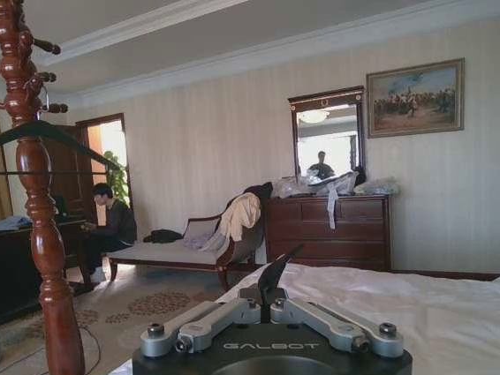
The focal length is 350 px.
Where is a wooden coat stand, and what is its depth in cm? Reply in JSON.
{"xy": [10, 31], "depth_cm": 88.3}
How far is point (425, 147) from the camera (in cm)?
321.1
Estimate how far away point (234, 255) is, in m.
3.419
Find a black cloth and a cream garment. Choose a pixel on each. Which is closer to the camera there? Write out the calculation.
Black cloth: at (119, 227), depth ≈ 403.0 cm
Cream garment: at (241, 213), depth ≈ 325.0 cm
Depths: 325.0 < 403.0
Closer to the camera: cream garment
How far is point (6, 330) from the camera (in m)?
2.871
